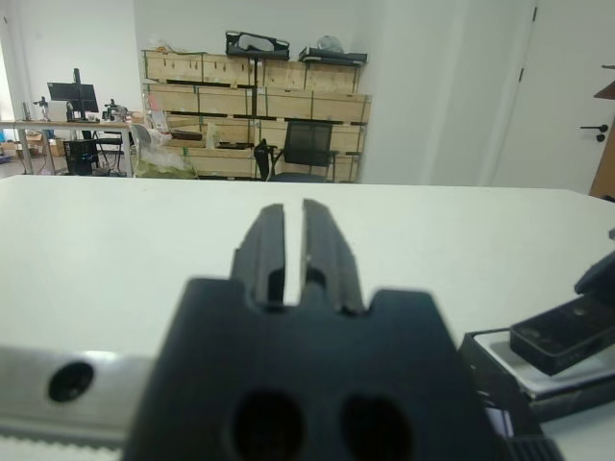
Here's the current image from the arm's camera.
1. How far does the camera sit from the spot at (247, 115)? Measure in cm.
255 cm
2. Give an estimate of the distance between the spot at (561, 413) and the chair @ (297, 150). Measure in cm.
242 cm
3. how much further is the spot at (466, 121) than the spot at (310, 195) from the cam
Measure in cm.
171 cm
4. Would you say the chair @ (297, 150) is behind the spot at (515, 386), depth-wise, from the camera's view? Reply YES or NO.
YES
